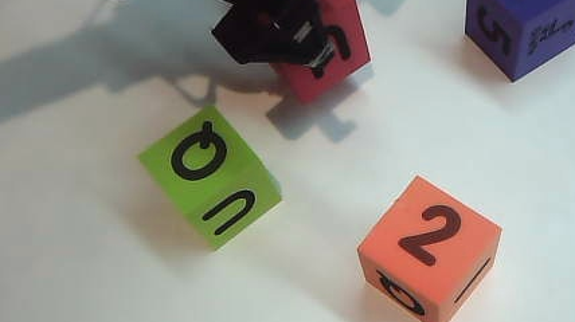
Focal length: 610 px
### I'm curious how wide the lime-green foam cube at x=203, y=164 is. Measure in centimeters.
4.9 centimeters

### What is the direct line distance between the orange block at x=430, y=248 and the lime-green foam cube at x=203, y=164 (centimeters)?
13.1 centimeters

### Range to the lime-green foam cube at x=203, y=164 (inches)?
13.0 inches

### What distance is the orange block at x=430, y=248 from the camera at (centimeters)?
29.4 centimeters

